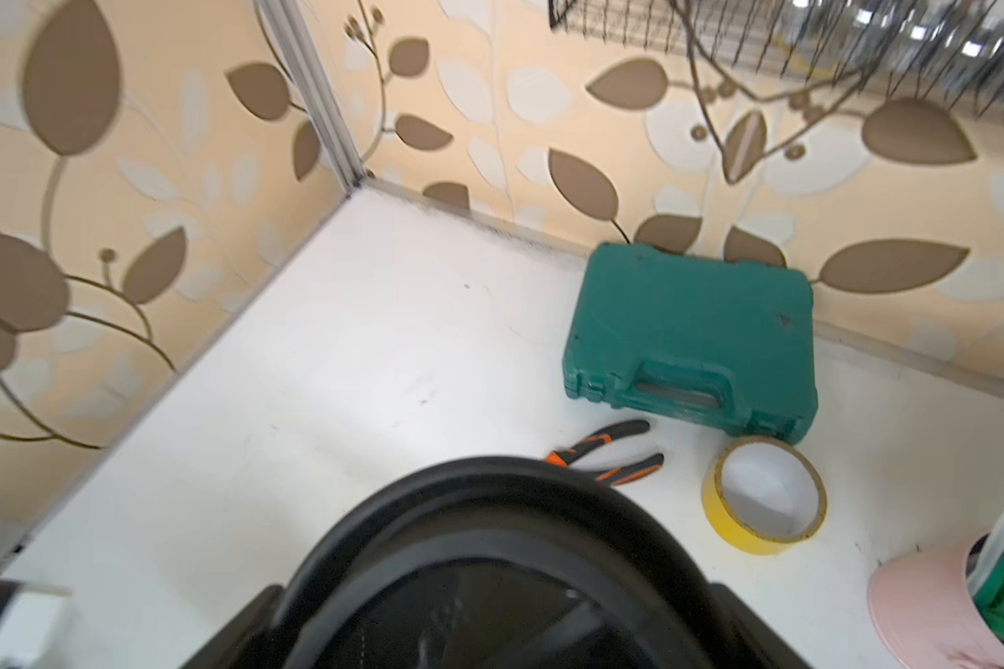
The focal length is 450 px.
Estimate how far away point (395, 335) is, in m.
0.596
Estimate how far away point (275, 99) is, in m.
0.664
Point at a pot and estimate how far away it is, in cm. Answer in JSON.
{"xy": [925, 630], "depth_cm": 32.9}
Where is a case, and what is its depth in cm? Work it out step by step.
Pixel: (688, 336)
Endpoints: (683, 420), (714, 259)
Size in pixels = sqrt((714 - 683)^2 + (420 - 259)^2) = 164 px
True size ≈ 18.1 cm
Distance from the camera = focal length * true size / size in pixels = 450 * 18.1 / 164 = 49.7 cm
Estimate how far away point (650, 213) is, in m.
0.559
